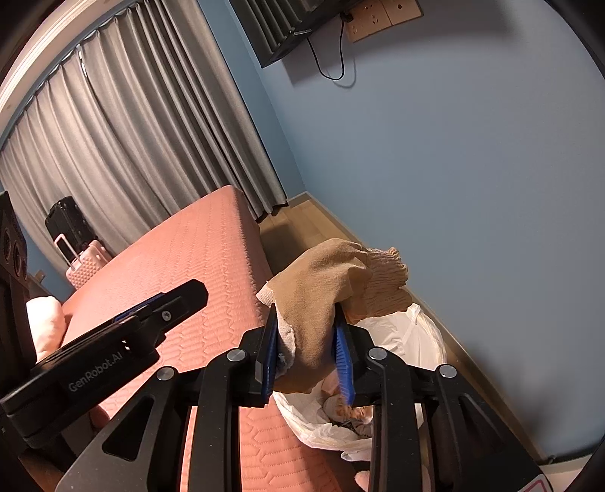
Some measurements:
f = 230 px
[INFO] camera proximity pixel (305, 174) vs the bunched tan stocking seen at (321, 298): bunched tan stocking seen at (321, 298)
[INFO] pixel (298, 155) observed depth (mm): 1484
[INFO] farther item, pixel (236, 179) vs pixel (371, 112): pixel (236, 179)
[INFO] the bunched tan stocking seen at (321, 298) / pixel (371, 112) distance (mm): 621
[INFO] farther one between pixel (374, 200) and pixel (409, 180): pixel (374, 200)
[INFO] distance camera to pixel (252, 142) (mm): 1552
